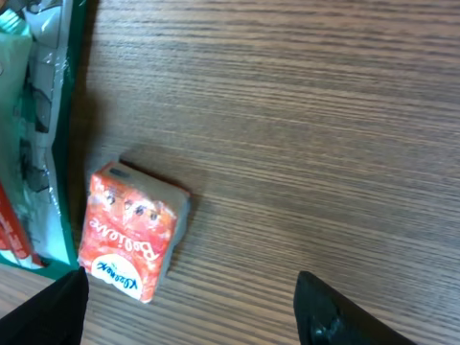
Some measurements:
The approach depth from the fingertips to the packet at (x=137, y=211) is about 2.7 inches.
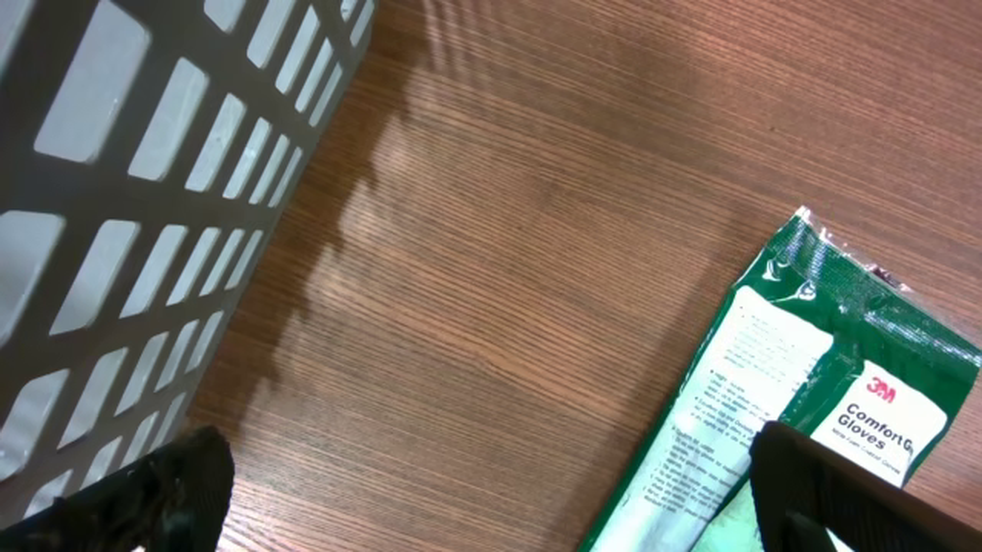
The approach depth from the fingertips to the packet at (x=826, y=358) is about 5.2 inches.
